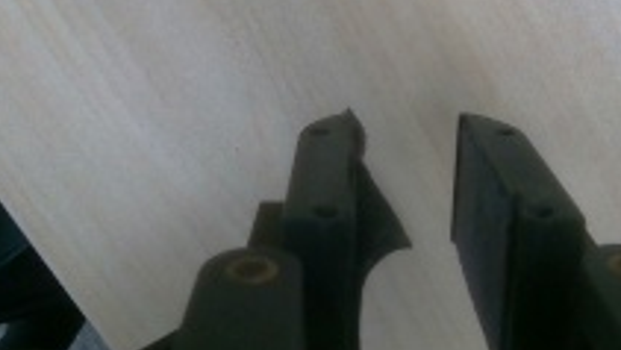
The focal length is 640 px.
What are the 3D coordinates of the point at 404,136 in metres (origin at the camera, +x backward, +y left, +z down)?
(-0.141, -0.021, -0.009)

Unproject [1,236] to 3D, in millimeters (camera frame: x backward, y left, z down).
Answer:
(-230, 107, 21)

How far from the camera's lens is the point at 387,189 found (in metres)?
0.147

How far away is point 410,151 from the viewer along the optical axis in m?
0.142

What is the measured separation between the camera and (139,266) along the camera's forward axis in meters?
0.165

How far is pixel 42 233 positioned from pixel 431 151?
0.099 m

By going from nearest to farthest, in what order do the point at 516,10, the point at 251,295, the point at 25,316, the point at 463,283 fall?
the point at 251,295
the point at 516,10
the point at 463,283
the point at 25,316

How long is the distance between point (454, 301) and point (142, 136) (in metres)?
0.084

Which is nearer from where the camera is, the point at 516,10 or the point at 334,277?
the point at 334,277

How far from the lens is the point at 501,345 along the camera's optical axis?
0.079m

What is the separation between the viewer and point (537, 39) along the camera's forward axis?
128mm

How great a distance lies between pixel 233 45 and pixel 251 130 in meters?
0.020

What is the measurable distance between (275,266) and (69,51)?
0.095 metres

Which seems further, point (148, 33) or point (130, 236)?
point (130, 236)

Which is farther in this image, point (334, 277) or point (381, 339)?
point (381, 339)

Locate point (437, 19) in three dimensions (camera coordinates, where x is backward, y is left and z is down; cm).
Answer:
(-13.0, -2.6, -3.2)

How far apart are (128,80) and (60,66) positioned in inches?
0.64

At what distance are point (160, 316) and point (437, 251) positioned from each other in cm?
7.3

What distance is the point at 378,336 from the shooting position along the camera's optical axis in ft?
0.536

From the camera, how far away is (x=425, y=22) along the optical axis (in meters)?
0.130

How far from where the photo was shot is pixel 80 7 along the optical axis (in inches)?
5.57

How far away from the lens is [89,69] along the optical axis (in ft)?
0.482

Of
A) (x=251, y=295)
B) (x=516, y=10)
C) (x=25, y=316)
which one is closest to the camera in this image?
(x=251, y=295)
